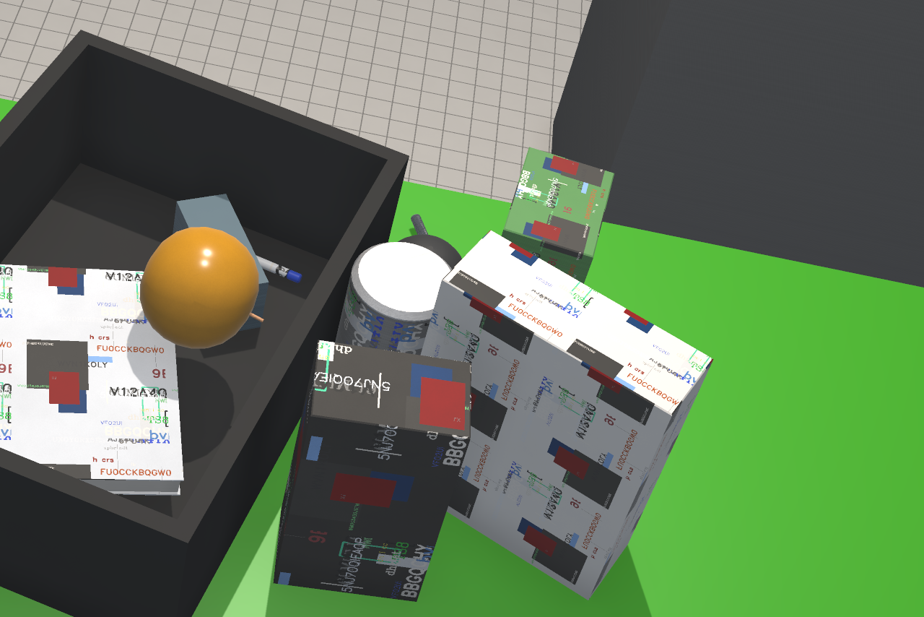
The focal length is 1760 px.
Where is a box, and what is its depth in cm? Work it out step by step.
Position in the image: (372, 470)
Edge pixels: (291, 460), (455, 485)
Size in pixels = √((455 - 291)² + (485 - 460)²) = 166 px
True size ≈ 10.2 cm
Depth = focal length × true size / size in pixels = 1760 × 10.2 / 166 = 108.1 cm
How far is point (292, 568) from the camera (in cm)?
112.3
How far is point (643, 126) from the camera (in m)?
2.087
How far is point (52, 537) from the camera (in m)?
1.038
